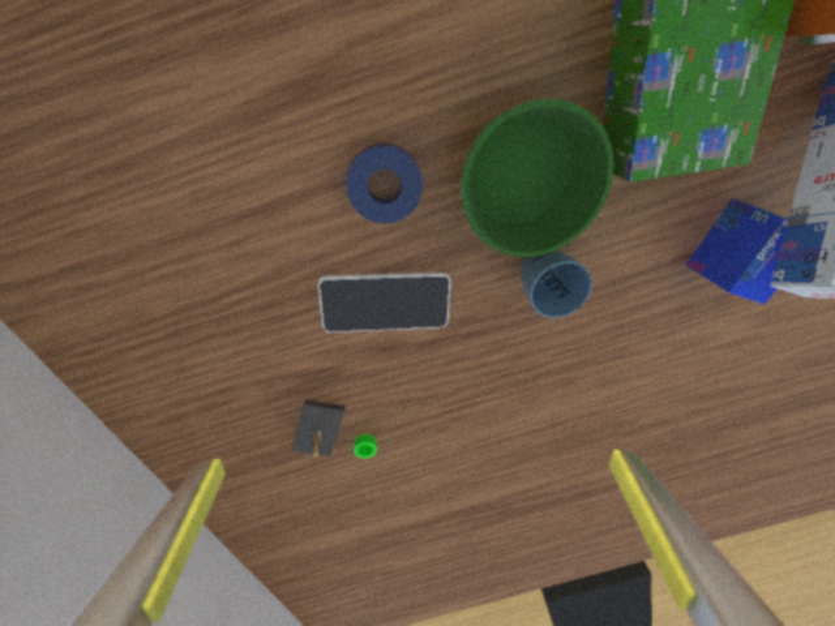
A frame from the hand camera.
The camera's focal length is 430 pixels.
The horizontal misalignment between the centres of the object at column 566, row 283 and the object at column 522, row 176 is 0.108 meters.
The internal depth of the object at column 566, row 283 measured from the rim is 0.055 meters.
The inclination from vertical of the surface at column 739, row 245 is 0°.
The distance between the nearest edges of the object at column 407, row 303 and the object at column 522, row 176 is 0.067 meters.
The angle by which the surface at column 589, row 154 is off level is 73°.
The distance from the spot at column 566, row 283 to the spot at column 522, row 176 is 0.125 meters.
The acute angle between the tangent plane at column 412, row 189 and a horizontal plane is 0°.
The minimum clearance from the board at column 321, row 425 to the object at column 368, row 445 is 0.026 meters.
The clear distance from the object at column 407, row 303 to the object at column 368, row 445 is 0.168 meters.
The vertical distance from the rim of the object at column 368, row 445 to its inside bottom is 0.012 meters.
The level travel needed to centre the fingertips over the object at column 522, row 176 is 0.138 meters.
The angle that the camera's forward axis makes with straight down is 31°.
